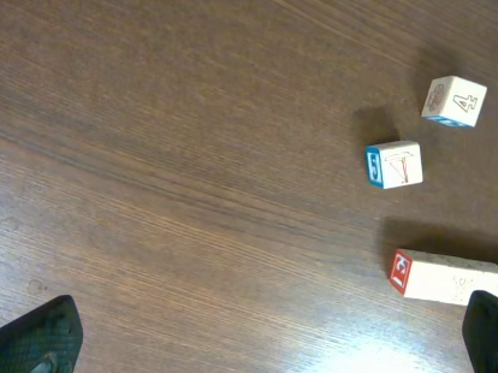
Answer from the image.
Input: Suppose the pale block located at column 392, row 158 was the goal and the gripper had been traveling to the right as the camera sees it. Has it overshot or stopped short?
Output: stopped short
Input: In a 1x2 grid whose cells are indexed by decreasing x, which cell contains the pale block located at column 392, row 158, column 1 or column 0?
Output: column 0
